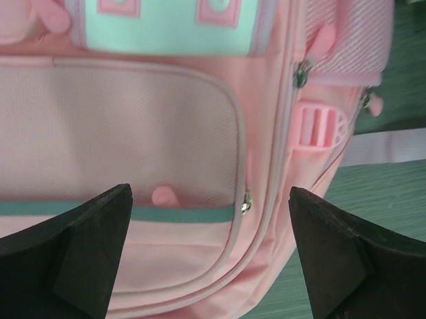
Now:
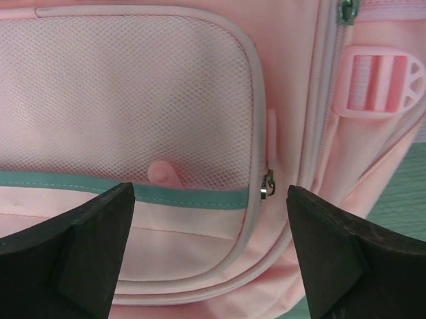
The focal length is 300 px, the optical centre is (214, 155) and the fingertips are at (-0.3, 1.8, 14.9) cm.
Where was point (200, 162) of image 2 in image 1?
[195, 186]
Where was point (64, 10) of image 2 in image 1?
[78, 61]
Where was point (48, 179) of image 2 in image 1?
[48, 207]
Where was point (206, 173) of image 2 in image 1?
[200, 195]
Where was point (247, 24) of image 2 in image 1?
[230, 83]
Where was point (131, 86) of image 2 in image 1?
[134, 125]
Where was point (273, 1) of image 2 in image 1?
[248, 69]
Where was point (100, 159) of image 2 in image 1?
[104, 186]
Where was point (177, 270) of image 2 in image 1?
[171, 278]
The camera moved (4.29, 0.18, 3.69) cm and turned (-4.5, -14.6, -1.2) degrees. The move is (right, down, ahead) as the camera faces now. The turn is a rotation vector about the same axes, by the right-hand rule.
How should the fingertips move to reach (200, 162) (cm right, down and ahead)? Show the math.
Match in image 1: (195, 186)
Lens distortion: small
With the camera's turn undone = (195, 186) rotated by (4.5, 14.6, 1.2) degrees = (272, 163)
Shift in x = 272 - 200 = 72 px
Pixels from centre = 272 - 214 = 58 px
Depth = (focal length · move right - pixels from centre · move ahead) / shift = (300 · 4.29 - 58 · 3.69) / 72 = (1287 - 214.02) / 72 = 1072.98 / 72 = 14.9 cm
Right of the camera = (x - centre x) · depth / focal length = (200 - 214) · 14.9 / 300 = -0.7 cm
Down from the camera = (y - centre y) · depth / focal length = (162 - 155) · 14.9 / 300 = 0.3 cm
Offset = (right, down, depth) - fingertips = (-0.7, 0.3, 14.9) - (-0.3, 1.8, 14.9) = (-0.4, -1.5, 0.0) cm
Between the fingers? maybe
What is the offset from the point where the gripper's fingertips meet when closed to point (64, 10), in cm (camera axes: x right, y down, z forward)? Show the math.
Match in image 1: (78, 61)
Lens distortion: small
With the camera's turn undone = (78, 61) rotated by (4.5, 14.6, 1.2) degrees = (162, 41)
Shift in x = 162 - 64 = 98 px
Pixels from centre = 162 - 214 = -52 px
Depth = (focal length · move right - pixels from centre · move ahead) / shift = (300 · 4.29 - (-52) · 3.69) / 98 = (1287 - (-191.88)) / 98 = 1478.88 / 98 = 15.1 cm
Right of the camera ≈ -7.7 cm
Down from the camera ≈ -7.4 cm
Offset = (right, down, depth) - fingertips = (-7.7, -7.4, 15.1) - (-0.3, 1.8, 14.9) = (-7.4, -9.2, 0.2) cm
Between the fingers? no
